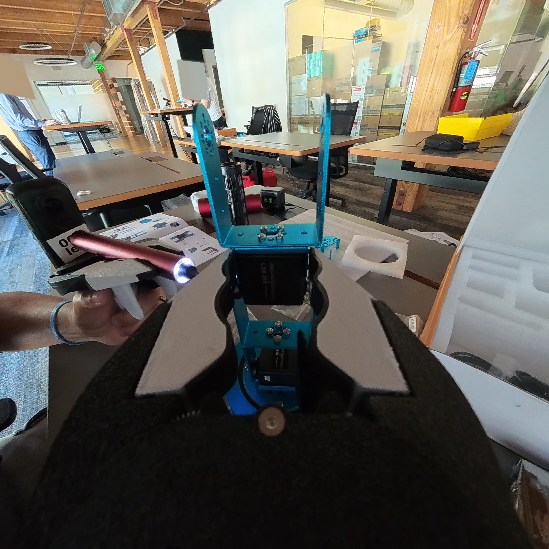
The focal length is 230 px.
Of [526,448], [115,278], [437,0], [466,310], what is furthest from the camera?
[437,0]

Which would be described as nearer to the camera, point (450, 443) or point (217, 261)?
point (450, 443)

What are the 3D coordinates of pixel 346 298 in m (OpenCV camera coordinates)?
(0.029, 0.010, 0.093)

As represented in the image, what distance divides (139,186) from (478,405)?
137.9 cm

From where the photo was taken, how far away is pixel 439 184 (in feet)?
3.469

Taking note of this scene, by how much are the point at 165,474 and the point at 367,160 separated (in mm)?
4949

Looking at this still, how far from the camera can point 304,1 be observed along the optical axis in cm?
385.8

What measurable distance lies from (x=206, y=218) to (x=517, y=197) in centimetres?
71.6

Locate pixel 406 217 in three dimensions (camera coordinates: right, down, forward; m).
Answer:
(1.354, -0.581, 2.358)

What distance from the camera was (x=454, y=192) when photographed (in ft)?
9.296

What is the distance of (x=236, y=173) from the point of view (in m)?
0.564

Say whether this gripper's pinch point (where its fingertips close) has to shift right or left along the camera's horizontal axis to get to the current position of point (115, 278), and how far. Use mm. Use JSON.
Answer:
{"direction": "left", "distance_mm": 123}

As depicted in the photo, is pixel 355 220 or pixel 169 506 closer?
pixel 169 506

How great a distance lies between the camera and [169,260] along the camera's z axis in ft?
0.560

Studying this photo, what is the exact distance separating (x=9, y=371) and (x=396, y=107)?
16.624 ft

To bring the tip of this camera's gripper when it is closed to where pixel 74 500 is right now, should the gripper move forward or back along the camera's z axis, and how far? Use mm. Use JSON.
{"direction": "back", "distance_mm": 109}

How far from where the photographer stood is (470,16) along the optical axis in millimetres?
1622

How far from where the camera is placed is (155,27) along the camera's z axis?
492.1 cm

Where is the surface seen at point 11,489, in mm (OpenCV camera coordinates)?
(-372, 305, 326)

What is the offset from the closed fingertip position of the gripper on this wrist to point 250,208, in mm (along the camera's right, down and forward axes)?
(-77, -199, 597)

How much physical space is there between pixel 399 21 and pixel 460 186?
12.686ft

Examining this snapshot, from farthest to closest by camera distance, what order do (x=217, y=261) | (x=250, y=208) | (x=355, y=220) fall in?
(x=250, y=208) → (x=355, y=220) → (x=217, y=261)

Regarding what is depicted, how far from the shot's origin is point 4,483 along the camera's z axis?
332mm

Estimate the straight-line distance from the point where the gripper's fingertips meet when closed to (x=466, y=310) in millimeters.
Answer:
286

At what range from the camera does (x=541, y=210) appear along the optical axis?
304 mm

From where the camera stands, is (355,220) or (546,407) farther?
(355,220)

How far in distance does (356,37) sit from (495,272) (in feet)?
16.298
